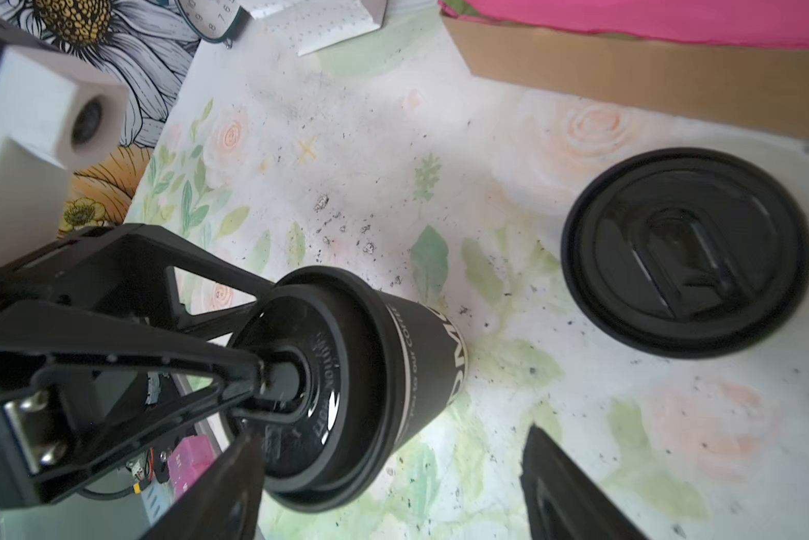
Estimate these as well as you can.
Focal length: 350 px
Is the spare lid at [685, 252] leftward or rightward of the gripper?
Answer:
right
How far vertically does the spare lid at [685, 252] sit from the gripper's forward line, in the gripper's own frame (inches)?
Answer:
0.8 up
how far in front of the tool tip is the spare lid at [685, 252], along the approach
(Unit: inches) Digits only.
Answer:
2.7
